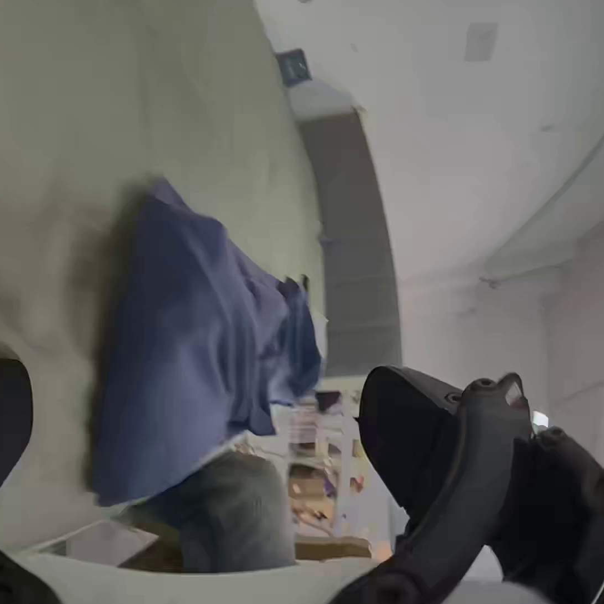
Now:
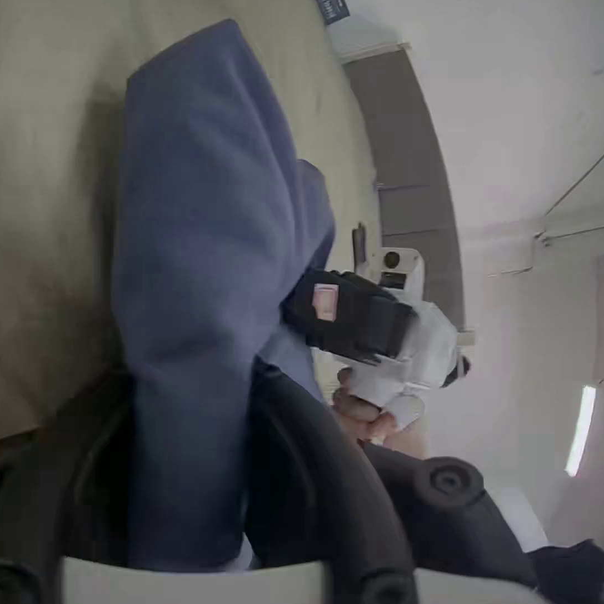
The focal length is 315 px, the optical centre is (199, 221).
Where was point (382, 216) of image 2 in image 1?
[326, 267]
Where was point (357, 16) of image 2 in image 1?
[316, 80]
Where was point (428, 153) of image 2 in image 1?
[371, 210]
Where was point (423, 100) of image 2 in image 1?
[370, 161]
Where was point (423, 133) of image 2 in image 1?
[368, 192]
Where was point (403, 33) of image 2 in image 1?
[358, 96]
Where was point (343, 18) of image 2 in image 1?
[303, 80]
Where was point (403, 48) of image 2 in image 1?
[356, 110]
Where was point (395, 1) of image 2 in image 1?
[354, 66]
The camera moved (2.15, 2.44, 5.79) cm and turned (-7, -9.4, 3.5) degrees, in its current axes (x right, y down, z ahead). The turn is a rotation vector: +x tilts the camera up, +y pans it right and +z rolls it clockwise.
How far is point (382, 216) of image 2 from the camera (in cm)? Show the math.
Same point in image 1: (326, 267)
Lens distortion: too large to triangulate
Depth ≈ 92.6 cm
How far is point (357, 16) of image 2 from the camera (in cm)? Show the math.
Same point in image 1: (316, 80)
Lens distortion: too large to triangulate
Depth ≈ 101.2 cm
